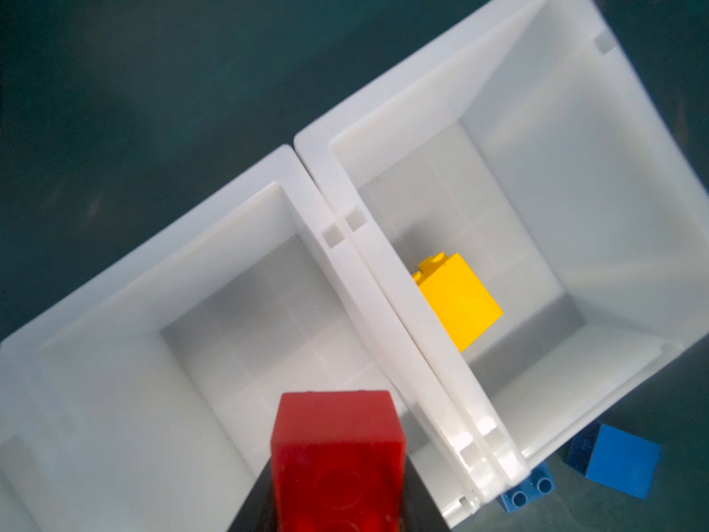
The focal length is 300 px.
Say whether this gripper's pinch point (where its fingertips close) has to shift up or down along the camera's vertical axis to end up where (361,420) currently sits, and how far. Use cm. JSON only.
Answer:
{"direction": "up", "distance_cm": 2.0}

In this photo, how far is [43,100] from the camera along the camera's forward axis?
0.572ft

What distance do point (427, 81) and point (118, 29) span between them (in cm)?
19.6

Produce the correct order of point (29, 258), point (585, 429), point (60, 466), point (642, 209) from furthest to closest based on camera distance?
point (585, 429) → point (29, 258) → point (642, 209) → point (60, 466)

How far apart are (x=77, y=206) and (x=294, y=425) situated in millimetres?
199

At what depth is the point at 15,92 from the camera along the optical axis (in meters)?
0.173

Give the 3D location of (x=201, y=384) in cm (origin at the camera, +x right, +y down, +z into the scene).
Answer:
(-9.2, 6.6, 17.0)

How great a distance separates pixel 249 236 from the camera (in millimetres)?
132

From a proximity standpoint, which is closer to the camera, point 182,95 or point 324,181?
point 324,181

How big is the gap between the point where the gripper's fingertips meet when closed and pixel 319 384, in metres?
0.088

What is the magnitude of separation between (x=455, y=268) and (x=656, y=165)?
0.265 feet

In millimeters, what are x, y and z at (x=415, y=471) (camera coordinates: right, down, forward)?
(16, 52, 79)

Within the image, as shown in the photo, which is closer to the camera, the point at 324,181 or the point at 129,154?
the point at 324,181

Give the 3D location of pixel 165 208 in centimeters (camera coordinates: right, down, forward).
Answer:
(-11.6, -3.2, 17.7)

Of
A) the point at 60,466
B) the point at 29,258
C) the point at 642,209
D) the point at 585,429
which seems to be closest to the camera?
the point at 60,466

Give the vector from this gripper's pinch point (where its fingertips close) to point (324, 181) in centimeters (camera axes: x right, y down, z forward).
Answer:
(-0.5, -8.4, 1.8)

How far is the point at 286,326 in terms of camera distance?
0.177 m

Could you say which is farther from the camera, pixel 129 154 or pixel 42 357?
pixel 129 154

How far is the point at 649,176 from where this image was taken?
0.404 feet

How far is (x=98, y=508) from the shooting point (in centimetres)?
9.5

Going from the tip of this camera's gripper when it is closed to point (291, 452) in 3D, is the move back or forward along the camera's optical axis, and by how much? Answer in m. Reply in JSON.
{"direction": "back", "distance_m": 0.027}

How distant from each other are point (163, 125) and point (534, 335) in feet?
0.851

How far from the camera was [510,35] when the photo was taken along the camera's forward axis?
0.129 metres

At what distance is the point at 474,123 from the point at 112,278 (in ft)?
0.640

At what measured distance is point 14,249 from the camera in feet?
0.550

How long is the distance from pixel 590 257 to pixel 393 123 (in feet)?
0.407

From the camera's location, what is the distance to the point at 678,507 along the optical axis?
0.197 m
